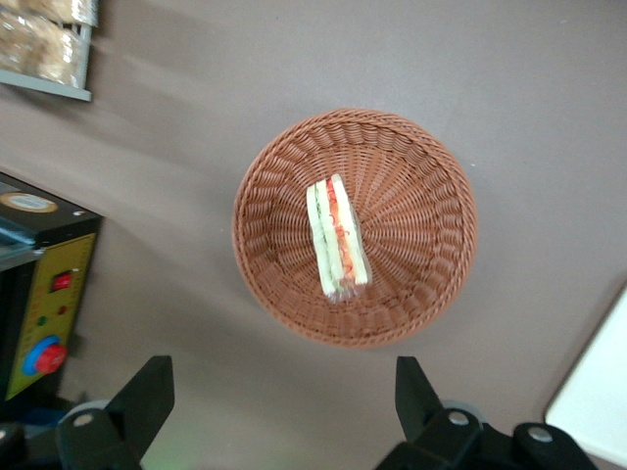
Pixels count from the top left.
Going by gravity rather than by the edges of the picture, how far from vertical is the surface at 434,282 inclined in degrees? 28
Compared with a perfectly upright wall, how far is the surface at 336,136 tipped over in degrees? 32
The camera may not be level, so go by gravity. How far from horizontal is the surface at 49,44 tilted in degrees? 7
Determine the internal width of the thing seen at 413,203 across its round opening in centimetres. 27
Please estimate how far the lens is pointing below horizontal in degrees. 76
